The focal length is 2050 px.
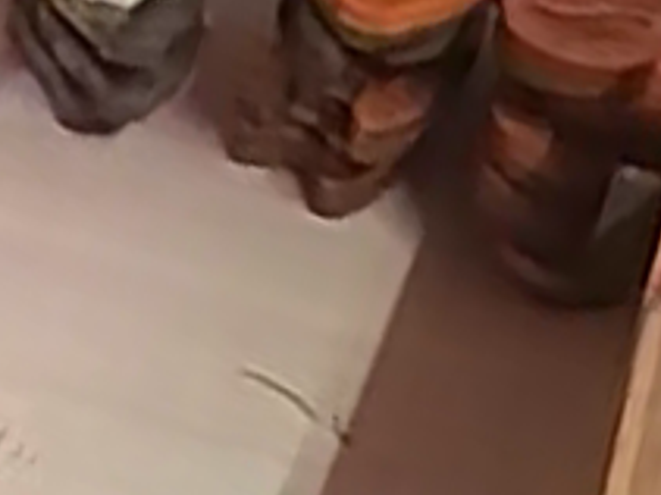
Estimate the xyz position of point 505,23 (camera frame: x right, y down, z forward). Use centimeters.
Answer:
(8.9, -11.5, 106.4)

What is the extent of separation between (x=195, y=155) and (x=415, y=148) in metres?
0.14

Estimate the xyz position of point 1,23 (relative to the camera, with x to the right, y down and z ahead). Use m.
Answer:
(-0.197, -0.135, 1.217)

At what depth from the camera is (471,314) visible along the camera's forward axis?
3.607 ft

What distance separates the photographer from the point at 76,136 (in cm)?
115.5

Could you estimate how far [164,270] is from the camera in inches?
42.63

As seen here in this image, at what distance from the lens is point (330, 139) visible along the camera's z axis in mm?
1118

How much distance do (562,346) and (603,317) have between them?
0.087 feet

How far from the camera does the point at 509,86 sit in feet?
3.50

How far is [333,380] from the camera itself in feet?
3.31

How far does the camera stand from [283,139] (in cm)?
116.5

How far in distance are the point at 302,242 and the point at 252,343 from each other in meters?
0.12

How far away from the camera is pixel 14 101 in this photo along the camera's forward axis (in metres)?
1.18

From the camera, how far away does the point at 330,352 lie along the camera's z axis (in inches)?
40.80

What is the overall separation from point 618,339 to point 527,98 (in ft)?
0.43

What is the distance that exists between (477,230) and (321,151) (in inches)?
3.78

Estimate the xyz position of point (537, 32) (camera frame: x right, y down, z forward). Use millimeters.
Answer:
(106, -111, 1073)

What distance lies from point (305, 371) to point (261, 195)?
18.1cm
